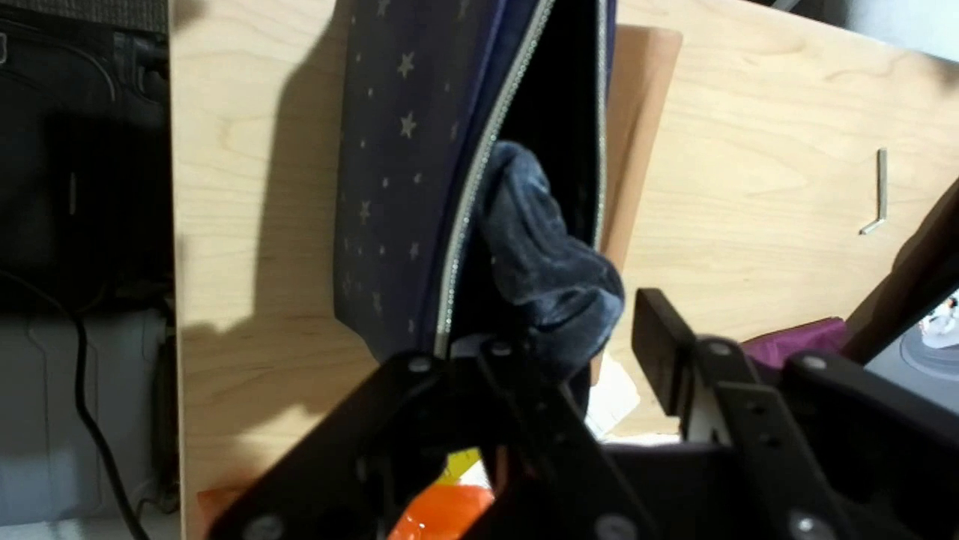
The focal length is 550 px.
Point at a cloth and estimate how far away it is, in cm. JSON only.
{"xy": [557, 280], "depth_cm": 12.9}
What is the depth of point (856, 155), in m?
0.366
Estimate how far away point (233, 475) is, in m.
0.277
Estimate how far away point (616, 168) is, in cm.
23.0
